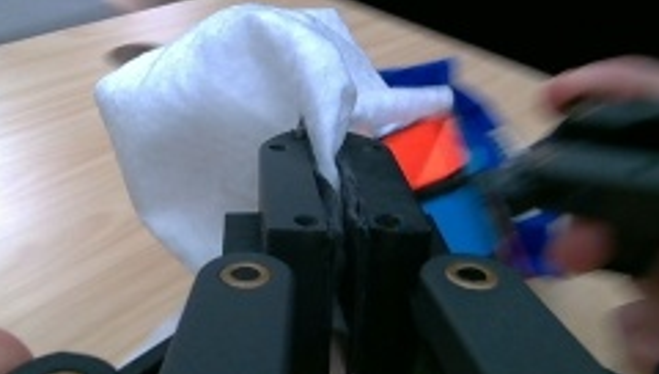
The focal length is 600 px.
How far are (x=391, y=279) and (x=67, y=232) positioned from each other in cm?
26.2

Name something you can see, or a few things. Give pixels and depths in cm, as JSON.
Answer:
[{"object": "crumpled white wipe", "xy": [229, 114], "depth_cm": 12.5}]

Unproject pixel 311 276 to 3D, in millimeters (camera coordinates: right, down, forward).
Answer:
(-3, 12, 80)

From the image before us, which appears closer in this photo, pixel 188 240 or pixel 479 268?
pixel 479 268

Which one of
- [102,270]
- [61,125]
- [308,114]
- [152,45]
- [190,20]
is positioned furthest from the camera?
[190,20]

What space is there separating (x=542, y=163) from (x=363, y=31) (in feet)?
1.407

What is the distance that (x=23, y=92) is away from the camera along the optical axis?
0.407 m

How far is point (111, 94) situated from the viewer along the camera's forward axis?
14.2cm

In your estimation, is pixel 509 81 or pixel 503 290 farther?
pixel 509 81

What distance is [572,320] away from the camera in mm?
300

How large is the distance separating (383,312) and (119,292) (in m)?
0.219

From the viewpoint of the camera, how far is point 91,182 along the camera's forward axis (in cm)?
33.5

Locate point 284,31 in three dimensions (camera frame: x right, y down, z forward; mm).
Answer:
(-9, -31, 117)

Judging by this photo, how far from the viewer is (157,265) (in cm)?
29.1

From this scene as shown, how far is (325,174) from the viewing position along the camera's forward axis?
100mm

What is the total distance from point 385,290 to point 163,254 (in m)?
0.235

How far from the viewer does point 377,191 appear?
90mm

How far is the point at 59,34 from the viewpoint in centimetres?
49.2
